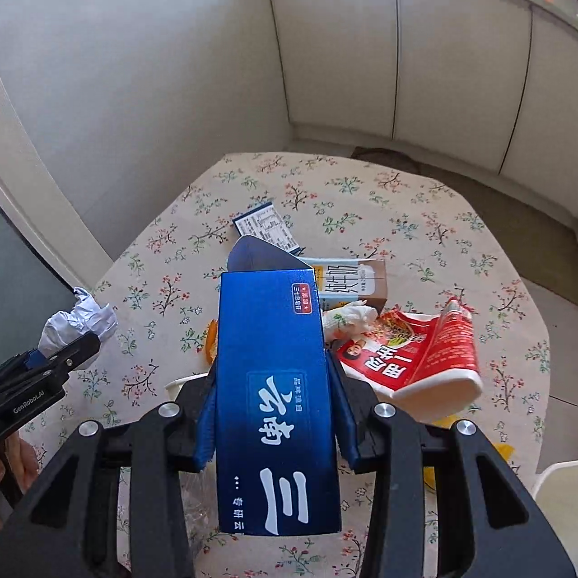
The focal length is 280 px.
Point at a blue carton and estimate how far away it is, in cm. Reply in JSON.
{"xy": [273, 417], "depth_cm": 8.3}
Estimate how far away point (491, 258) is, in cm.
29.1
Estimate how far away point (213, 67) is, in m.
0.527
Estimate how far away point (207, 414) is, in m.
0.081
